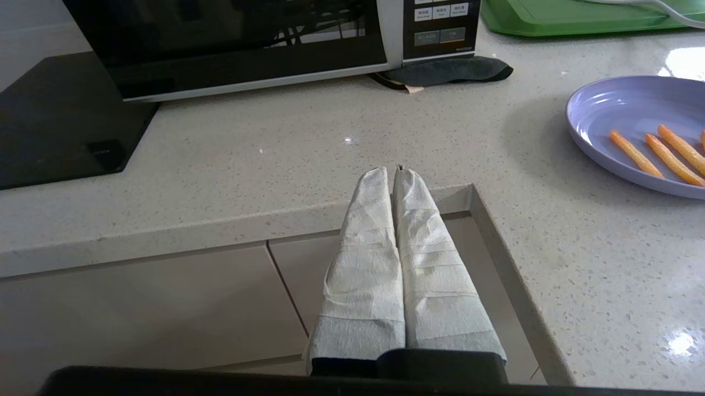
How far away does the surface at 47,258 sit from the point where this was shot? roughly 349 millimetres
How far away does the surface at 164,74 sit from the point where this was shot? roughly 460 millimetres
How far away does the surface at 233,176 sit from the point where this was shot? roughly 396 millimetres
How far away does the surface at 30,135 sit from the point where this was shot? roughly 515 millimetres
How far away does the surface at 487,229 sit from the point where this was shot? roughly 318 millimetres
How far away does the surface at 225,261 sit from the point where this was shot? roughly 375 millimetres
